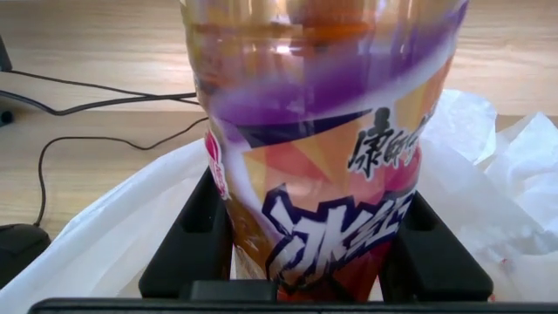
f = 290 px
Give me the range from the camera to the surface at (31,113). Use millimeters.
approximately 403 millimeters

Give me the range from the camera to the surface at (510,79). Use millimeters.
approximately 368 millimeters

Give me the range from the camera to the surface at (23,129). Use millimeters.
approximately 373 millimeters

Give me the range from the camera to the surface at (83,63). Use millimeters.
approximately 385 millimeters

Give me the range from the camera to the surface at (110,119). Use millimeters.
approximately 383 millimeters

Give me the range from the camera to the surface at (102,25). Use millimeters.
approximately 353 millimeters

